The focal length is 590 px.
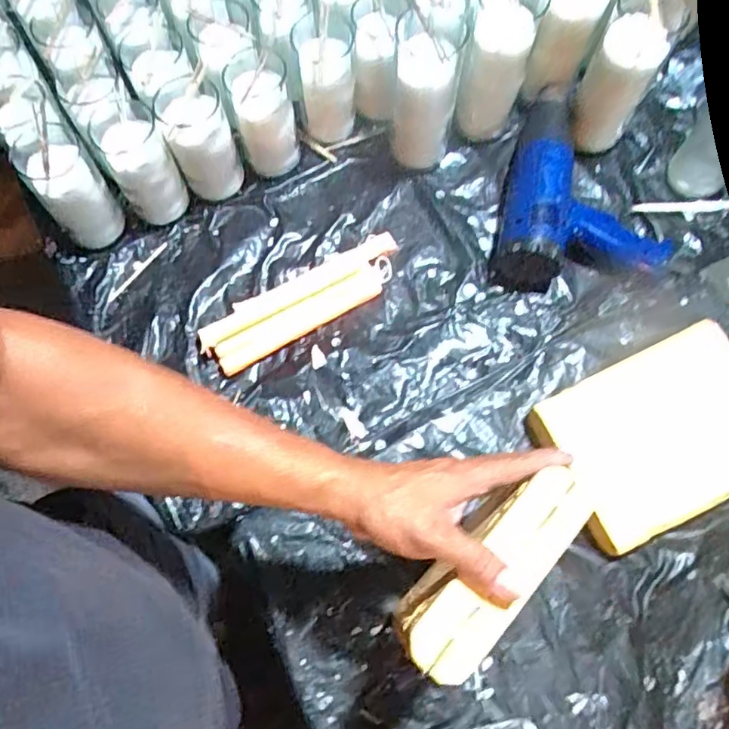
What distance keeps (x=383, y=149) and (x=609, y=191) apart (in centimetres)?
28.2

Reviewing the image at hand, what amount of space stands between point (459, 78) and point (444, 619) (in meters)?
0.526

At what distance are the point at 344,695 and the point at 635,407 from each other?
0.389 metres

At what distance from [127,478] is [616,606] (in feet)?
1.507

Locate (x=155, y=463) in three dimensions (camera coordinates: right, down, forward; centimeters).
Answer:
(-12.7, 6.0, 35.4)

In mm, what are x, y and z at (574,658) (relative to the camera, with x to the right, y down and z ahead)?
(196, 274, 546)

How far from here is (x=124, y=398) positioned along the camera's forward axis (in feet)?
1.106

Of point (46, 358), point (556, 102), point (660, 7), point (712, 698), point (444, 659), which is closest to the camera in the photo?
point (46, 358)

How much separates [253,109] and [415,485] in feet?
1.429

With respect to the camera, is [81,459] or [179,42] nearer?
[81,459]

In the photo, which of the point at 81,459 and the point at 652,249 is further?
the point at 652,249

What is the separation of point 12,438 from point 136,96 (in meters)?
0.427

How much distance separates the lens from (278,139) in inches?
25.80

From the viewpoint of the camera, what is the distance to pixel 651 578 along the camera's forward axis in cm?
56.1

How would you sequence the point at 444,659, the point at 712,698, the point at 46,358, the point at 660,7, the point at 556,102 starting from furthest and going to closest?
the point at 556,102
the point at 660,7
the point at 712,698
the point at 444,659
the point at 46,358

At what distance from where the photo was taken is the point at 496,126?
0.727m

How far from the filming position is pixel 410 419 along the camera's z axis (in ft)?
2.006

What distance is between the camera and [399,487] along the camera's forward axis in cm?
38.2

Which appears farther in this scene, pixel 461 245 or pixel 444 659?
pixel 461 245

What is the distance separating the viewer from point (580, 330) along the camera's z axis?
25.25 inches

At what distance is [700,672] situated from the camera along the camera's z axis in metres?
0.541

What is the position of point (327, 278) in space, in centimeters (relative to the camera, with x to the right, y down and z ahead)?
(-4.1, -9.4, 64.5)

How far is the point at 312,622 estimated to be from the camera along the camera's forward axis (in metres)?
0.547
